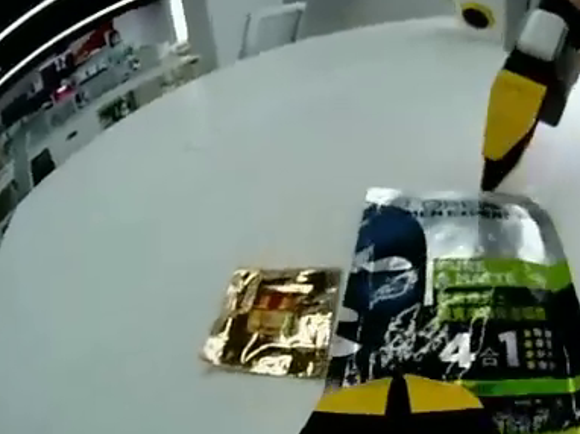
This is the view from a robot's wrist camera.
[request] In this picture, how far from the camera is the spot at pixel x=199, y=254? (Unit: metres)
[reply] roughly 0.218 metres
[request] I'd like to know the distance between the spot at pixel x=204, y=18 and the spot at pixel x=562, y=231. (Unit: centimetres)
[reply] roughly 269.7 centimetres
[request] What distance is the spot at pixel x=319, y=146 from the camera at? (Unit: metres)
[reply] roughly 0.291 metres
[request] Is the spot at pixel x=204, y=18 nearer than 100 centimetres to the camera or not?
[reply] no
